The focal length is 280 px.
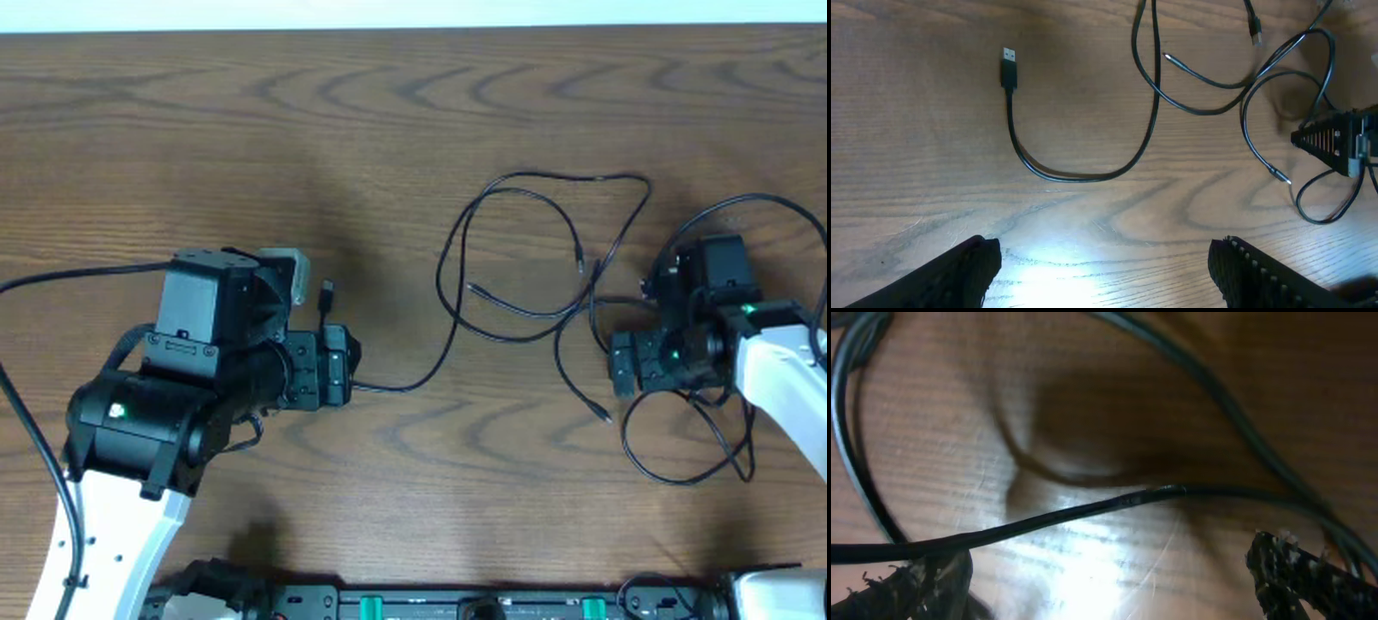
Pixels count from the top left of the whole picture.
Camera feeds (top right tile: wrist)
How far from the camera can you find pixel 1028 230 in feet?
0.91

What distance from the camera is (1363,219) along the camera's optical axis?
0.42 m

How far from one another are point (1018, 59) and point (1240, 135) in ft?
0.93

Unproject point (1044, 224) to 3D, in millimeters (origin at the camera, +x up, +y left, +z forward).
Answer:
(-71, 63, 281)

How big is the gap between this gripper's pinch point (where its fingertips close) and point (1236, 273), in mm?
43

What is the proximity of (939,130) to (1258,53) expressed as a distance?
1.302 feet

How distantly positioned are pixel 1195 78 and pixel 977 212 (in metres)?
0.29

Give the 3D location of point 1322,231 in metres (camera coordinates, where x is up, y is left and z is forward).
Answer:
(-0.110, -0.309, 0.394)

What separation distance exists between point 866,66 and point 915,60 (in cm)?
3.8

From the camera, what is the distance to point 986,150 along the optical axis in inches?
10.52

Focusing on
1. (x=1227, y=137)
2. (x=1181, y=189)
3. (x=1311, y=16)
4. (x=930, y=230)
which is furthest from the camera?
(x=1311, y=16)

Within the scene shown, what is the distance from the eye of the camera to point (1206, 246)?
0.34 meters

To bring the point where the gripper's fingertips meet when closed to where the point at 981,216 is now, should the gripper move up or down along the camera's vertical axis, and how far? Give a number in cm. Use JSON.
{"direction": "down", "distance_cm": 2.6}

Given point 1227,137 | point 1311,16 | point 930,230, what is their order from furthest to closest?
point 1311,16
point 1227,137
point 930,230

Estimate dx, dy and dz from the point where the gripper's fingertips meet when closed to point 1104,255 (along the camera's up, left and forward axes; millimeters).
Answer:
(-75, 1, 203)

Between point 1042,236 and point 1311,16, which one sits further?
point 1311,16

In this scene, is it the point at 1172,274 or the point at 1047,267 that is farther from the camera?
the point at 1172,274

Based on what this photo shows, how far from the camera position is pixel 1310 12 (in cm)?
40.6

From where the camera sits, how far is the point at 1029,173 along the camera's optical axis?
0.913ft

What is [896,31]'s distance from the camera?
0.816 ft

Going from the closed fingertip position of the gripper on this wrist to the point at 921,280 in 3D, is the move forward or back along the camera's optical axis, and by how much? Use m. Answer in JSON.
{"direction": "back", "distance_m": 0.031}

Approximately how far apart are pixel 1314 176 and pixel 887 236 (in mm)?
514

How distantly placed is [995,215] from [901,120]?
12.0 centimetres

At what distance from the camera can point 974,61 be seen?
0.27 meters

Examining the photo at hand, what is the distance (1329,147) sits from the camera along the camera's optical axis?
0.30 metres

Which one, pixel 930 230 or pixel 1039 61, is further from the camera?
pixel 1039 61

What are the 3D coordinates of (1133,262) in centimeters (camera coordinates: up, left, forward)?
(-11.9, -2.9, 30.7)
